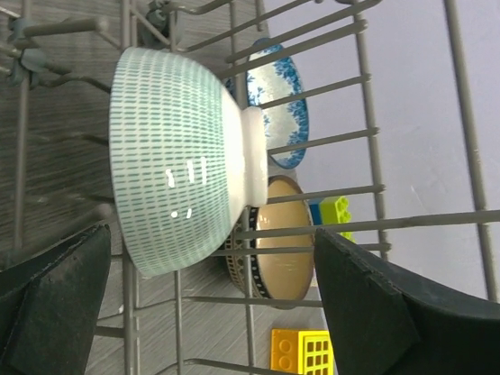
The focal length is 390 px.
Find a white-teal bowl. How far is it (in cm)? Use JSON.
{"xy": [187, 141], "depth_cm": 14.9}
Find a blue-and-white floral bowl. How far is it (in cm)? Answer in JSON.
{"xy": [275, 85], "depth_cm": 39.2}
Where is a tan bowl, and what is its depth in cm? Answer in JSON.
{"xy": [283, 270], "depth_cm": 33.2}
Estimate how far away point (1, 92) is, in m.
0.207
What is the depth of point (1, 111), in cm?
20.6
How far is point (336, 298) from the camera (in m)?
0.121
